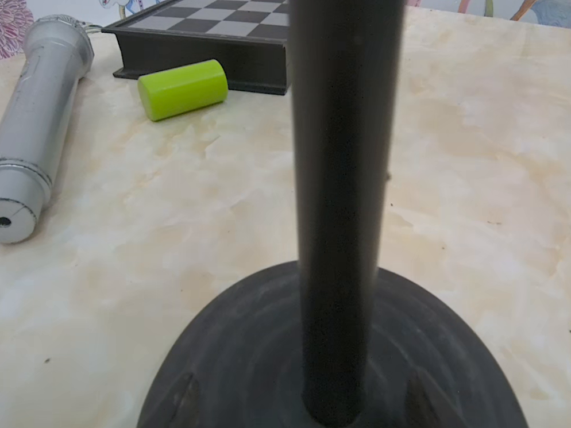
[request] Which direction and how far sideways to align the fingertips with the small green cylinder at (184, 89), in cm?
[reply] left by 8.4cm
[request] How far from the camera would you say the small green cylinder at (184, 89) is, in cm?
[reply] about 27.1cm
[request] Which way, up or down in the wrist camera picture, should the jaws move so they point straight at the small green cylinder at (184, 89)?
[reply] up
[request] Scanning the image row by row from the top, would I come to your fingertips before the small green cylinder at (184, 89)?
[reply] no
